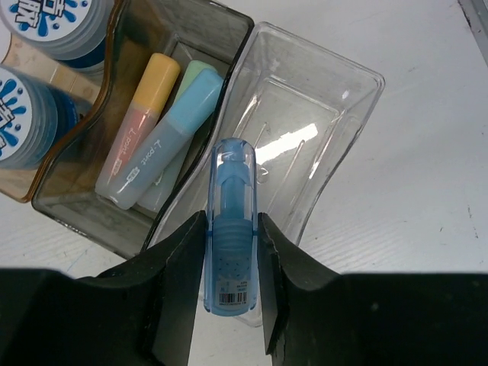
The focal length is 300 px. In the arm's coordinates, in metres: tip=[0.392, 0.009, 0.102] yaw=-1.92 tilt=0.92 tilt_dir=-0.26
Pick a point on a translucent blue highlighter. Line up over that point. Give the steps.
Translucent blue highlighter: at (232, 198)
Where the gripper would land: (231, 220)
Offset right in the picture ~ 0.002 m
Offset up in the picture ~ 0.011 m
Picture right, in the arm's axes = (cos(yaw), sin(yaw)) = (cos(-1.92), sin(-1.92)) = (-0.342, -0.940)
Picture up, in the arm's axes = (-sin(yaw), cos(yaw)) = (0.940, -0.342)
Move = offset right * picture right + offset up * picture up = 0.002 * (-0.342, -0.940) + 0.011 * (0.940, -0.342) = (0.010, -0.006) m
New position = tip + move = (0.392, 0.009) + (0.010, -0.006) = (0.402, 0.003) m
Distance to move = sqrt(0.010**2 + (-0.006)**2) = 0.012 m
Lined up before the move (within 0.02 m)? 0.012 < 0.02, so yes
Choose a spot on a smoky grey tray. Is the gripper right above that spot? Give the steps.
Smoky grey tray: at (229, 30)
Where the gripper would land: (231, 220)
Offset right in the picture ~ -0.008 m
Offset up in the picture ~ 0.118 m
Picture right, in the arm's axes = (cos(yaw), sin(yaw)) = (cos(-1.92), sin(-1.92)) = (-0.342, -0.940)
Picture up, in the arm's axes = (-sin(yaw), cos(yaw)) = (0.940, -0.342)
Move = offset right * picture right + offset up * picture up = -0.008 * (-0.342, -0.940) + 0.118 * (0.940, -0.342) = (0.114, -0.033) m
New position = tip + move = (0.392, 0.009) + (0.114, -0.033) = (0.506, -0.024) m
Distance to move = sqrt(0.114**2 + (-0.033)**2) = 0.119 m
Lined up (within 0.02 m)? 0.119 >= 0.02, so no
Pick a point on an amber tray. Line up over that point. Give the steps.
Amber tray: at (42, 194)
Where the gripper would land: (231, 220)
Offset right in the picture ~ -0.124 m
Offset up in the picture ~ 0.013 m
Picture right, in the arm's axes = (cos(yaw), sin(yaw)) = (cos(-1.92), sin(-1.92)) = (-0.342, -0.940)
Picture up, in the arm's axes = (-sin(yaw), cos(yaw)) = (0.940, -0.342)
Move = offset right * picture right + offset up * picture up = -0.124 * (-0.342, -0.940) + 0.013 * (0.940, -0.342) = (0.055, 0.112) m
New position = tip + move = (0.392, 0.009) + (0.055, 0.112) = (0.447, 0.121) m
Distance to move = sqrt(0.055**2 + 0.112**2) = 0.125 m
Lined up before the move (within 0.02 m)? 0.125 >= 0.02, so no
